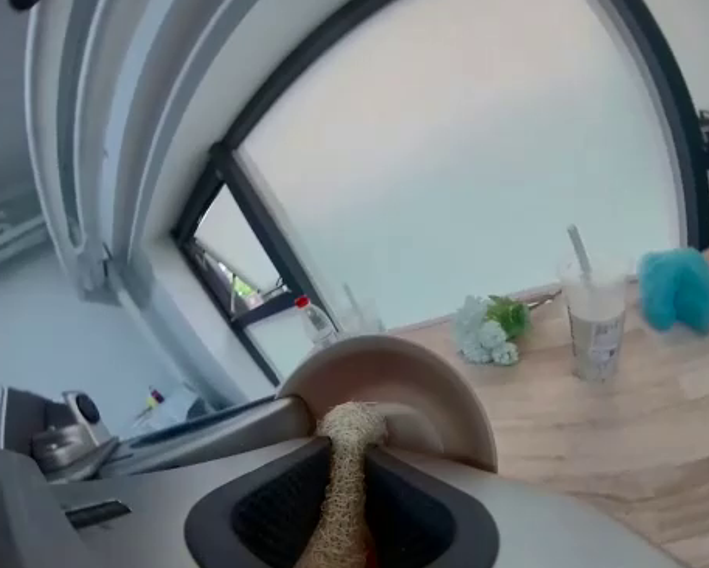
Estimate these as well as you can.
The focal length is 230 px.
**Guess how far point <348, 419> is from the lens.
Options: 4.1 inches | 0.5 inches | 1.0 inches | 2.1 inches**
4.1 inches

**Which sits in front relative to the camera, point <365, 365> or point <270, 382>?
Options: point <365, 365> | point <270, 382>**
point <365, 365>

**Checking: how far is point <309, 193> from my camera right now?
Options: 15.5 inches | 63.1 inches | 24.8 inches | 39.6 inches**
39.6 inches

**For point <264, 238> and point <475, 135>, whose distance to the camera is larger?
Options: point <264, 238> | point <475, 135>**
point <264, 238>

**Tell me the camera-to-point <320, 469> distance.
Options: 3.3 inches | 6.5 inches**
3.3 inches

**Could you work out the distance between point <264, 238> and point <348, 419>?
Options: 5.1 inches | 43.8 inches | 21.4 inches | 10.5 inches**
43.8 inches

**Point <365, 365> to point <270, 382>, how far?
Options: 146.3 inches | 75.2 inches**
75.2 inches

